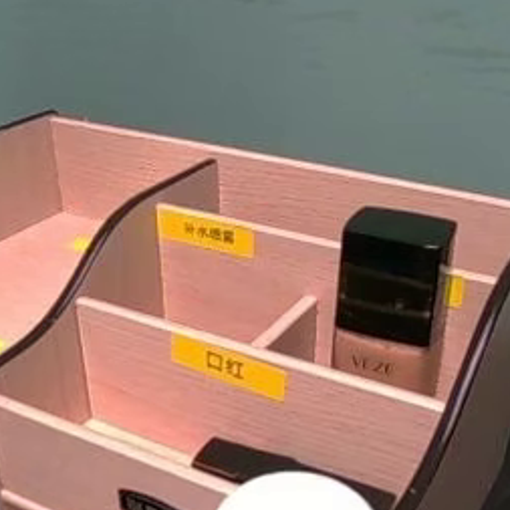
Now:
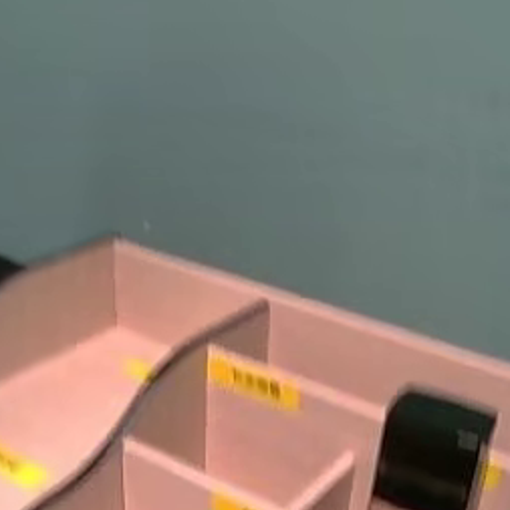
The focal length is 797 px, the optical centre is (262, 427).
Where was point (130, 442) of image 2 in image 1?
[83, 298]
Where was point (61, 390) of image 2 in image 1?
[9, 268]
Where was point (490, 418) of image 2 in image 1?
[449, 226]
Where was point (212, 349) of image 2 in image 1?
[162, 207]
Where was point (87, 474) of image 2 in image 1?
[42, 329]
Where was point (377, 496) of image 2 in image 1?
[341, 327]
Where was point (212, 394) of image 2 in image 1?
[165, 248]
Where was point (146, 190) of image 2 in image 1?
[82, 84]
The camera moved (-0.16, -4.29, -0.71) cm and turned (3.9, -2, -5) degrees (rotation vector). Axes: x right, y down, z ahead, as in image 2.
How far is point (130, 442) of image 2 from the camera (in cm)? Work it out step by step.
Match in image 1: (83, 298)
Lens distortion: small
Corrected for the turn = (83, 298) rotated by (-3.9, 2, 5) degrees = (123, 340)
Parallax in y = 340 - 442 = -102 px
Pixels from centre = 340 - 427 = -87 px
Depth = (focal length · move down - pixels from centre · move ahead) / parallax = (797 · (-4.29) - (-87) · (-0.71)) / (-102) = (-3419.13 - 61.77) / (-102) = -3480.9 / (-102) = 34.1 cm
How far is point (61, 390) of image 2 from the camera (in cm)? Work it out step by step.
Match in image 1: (9, 268)
Lens distortion: small
Corrected for the turn = (9, 268) rotated by (-3.9, 2, 5) degrees = (54, 305)
Parallax in y = 305 - 390 = -85 px
Pixels from centre = 305 - 427 = -122 px
Depth = (focal length · move down - pixels from centre · move ahead) / parallax = (797 · (-4.29) - (-122) · (-0.71)) / (-85) = (-3419.13 - 86.62) / (-85) = -3505.75 / (-85) = 41.2 cm
